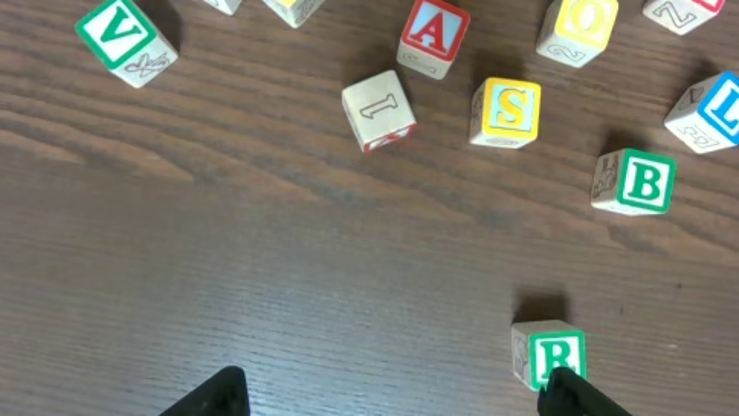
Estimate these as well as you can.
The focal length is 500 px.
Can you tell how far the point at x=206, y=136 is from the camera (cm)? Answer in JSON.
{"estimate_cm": 28.2}
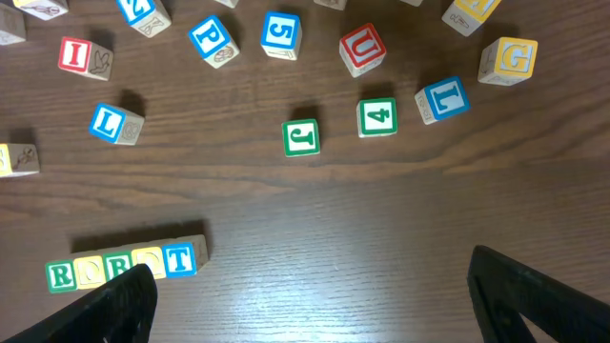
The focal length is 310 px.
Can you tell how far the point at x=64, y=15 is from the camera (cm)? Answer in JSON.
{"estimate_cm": 31.6}
